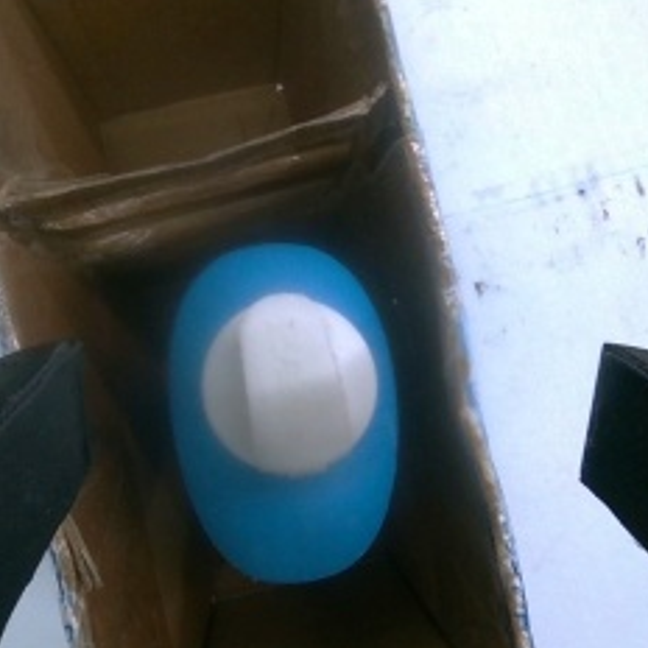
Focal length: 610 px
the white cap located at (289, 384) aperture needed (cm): 3
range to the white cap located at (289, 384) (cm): 11
